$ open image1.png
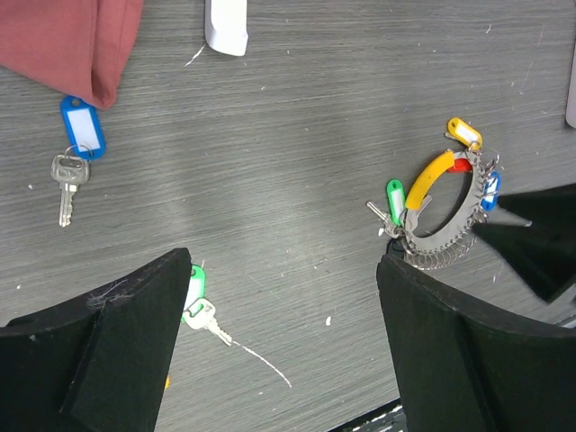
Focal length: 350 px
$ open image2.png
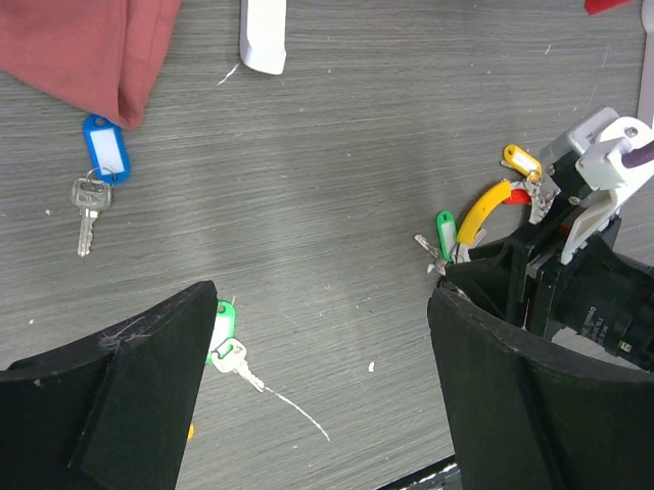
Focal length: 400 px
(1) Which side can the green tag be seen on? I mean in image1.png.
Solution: Right
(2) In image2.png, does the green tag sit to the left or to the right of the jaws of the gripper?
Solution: Left
